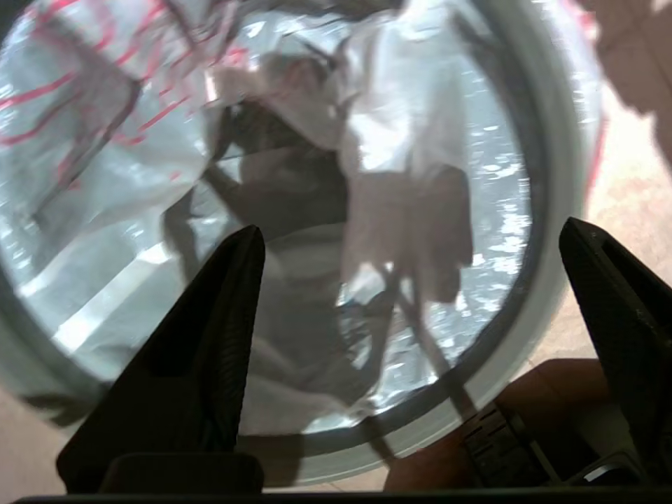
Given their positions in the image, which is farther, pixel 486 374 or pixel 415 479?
pixel 415 479

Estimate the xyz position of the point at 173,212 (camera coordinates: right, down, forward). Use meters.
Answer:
(-0.089, -0.022, 0.255)

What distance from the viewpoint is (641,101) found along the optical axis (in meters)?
0.456

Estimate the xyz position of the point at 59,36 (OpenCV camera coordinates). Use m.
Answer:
(-0.109, -0.085, 0.188)

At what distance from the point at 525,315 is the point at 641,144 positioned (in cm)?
37.3

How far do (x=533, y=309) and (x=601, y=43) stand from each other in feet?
1.199

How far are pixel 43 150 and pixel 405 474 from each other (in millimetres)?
559

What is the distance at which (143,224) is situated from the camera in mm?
245

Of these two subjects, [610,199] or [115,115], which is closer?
[115,115]

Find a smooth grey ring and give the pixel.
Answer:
(552, 229)

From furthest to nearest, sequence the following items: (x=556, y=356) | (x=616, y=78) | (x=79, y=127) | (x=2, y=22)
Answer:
(x=556, y=356), (x=616, y=78), (x=79, y=127), (x=2, y=22)

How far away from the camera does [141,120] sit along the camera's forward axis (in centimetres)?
23.6

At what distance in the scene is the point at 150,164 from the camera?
0.805 ft

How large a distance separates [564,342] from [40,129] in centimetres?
56.4

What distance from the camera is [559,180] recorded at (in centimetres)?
21.5

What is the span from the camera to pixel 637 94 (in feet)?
1.490

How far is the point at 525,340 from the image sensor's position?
0.227 meters

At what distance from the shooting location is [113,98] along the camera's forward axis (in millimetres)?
221

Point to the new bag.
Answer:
(315, 279)
